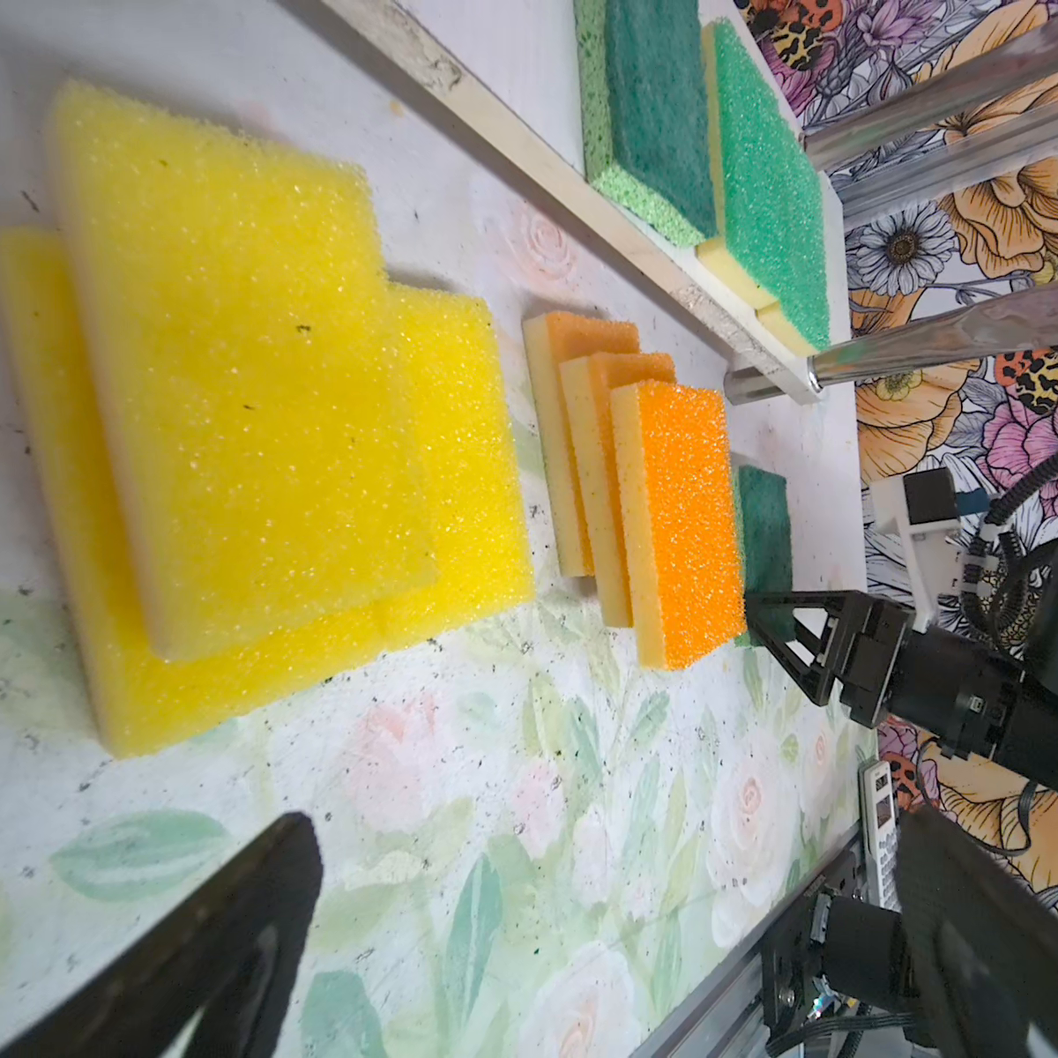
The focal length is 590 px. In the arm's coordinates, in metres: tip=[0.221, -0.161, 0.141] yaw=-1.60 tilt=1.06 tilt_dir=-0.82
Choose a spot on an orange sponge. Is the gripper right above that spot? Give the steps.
Orange sponge: at (671, 420)
Spot straight below the gripper: (247, 756)
Offset right in the image ≈ 0.134 m
Offset up in the image ≈ 0.118 m
Image right, in the arm's axes = (cos(yaw), sin(yaw)) = (cos(-1.60), sin(-1.60)) = (-0.029, -1.000)
Image up, in the arm's axes = (-sin(yaw), cos(yaw)) = (1.000, -0.029)
Move = offset right × image right + offset up × image up = 0.134 × (-0.029, -1.000) + 0.118 × (1.000, -0.029) = (0.114, -0.137) m
Goal = tip + move = (0.221, -0.161) + (0.114, -0.137) = (0.335, -0.298) m
Distance to move = √(0.114² + (-0.137)²) = 0.178 m
Lined up (within 0.02 m)? 0.178 ≥ 0.02, so no
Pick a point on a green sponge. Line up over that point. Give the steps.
Green sponge: at (642, 56)
Spot straight below the gripper: (247, 756)
Offset right in the image ≈ 0.076 m
Offset up in the image ≈ 0.231 m
Image right, in the arm's axes = (cos(yaw), sin(yaw)) = (cos(-1.60), sin(-1.60)) = (-0.029, -1.000)
Image up, in the arm's axes = (-sin(yaw), cos(yaw)) = (1.000, -0.029)
Move = offset right × image right + offset up × image up = 0.076 × (-0.029, -1.000) + 0.231 × (1.000, -0.029) = (0.229, -0.083) m
Goal = tip + move = (0.221, -0.161) + (0.229, -0.083) = (0.450, -0.244) m
Distance to move = √(0.229² + (-0.083)²) = 0.244 m
Lined up already (within 0.02 m)? 0.244 ≥ 0.02, so no
